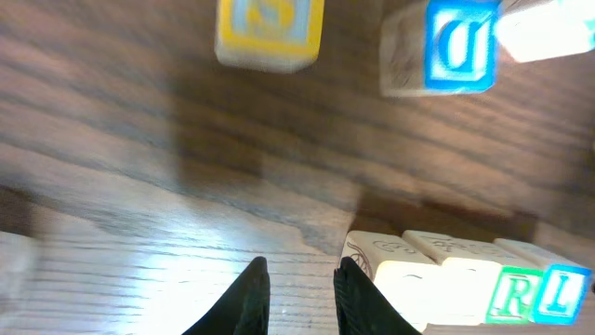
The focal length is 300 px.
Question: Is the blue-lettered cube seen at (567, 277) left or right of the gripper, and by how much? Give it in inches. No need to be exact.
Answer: 5 inches to the right

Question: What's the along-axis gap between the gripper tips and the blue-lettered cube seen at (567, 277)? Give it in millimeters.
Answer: Approx. 35 millimeters

